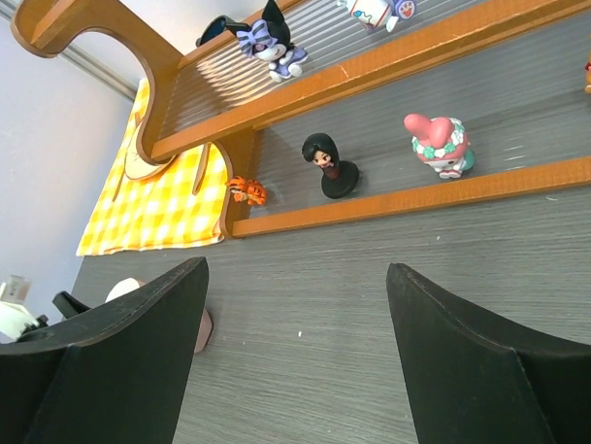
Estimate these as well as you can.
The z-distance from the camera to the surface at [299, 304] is 41.6 centimeters.
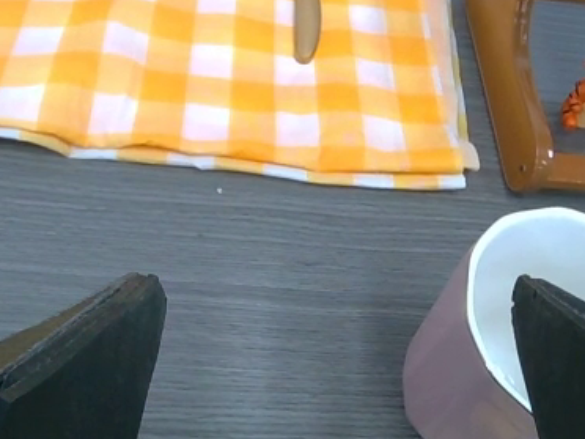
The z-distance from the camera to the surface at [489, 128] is 37.9 centimeters.
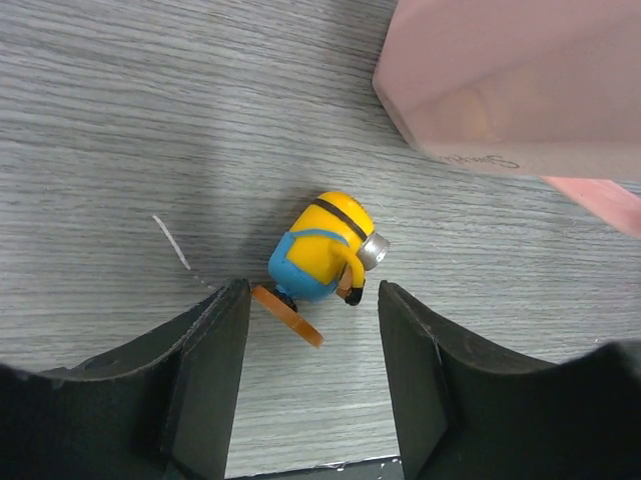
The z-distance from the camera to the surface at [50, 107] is 12.5 centimeters.
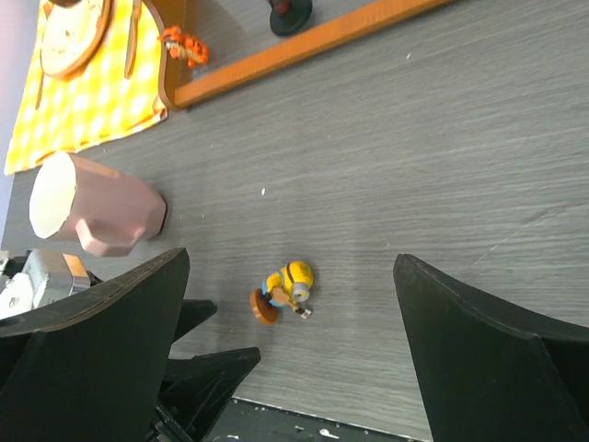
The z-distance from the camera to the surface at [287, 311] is 30.9 centimeters.
